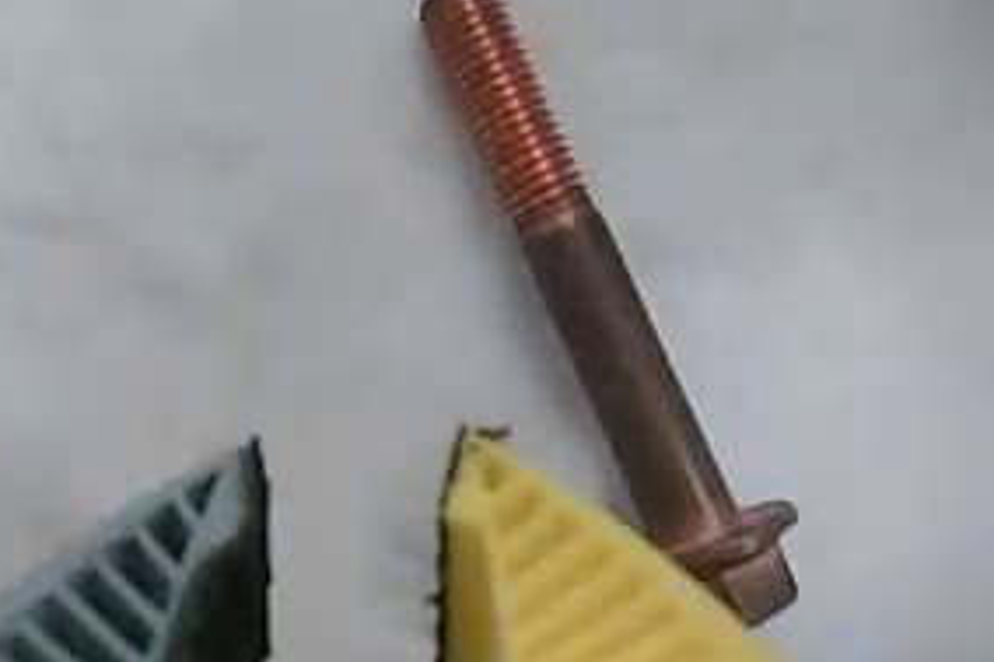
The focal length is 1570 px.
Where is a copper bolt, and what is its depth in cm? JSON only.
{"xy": [596, 292], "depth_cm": 18.3}
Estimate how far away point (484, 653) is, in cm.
11.3
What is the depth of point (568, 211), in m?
0.183
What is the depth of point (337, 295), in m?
0.184
